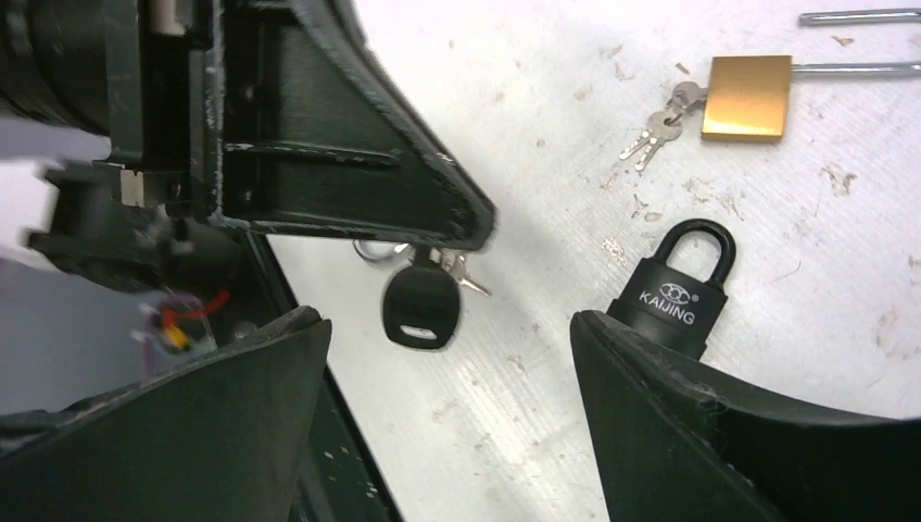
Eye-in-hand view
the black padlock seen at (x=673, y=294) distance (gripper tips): 0.18m
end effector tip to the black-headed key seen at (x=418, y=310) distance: 0.01m
